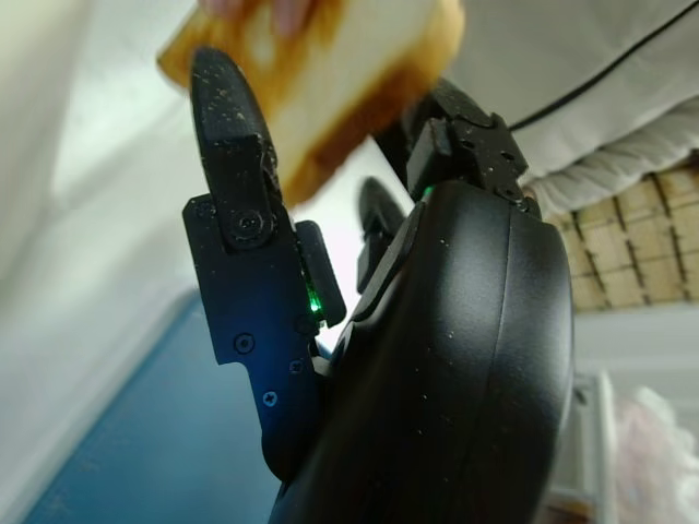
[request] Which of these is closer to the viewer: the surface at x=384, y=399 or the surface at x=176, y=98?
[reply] surface at x=384, y=399
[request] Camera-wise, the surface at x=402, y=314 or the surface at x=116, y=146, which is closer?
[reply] surface at x=402, y=314
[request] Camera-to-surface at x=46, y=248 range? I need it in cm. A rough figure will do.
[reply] 18
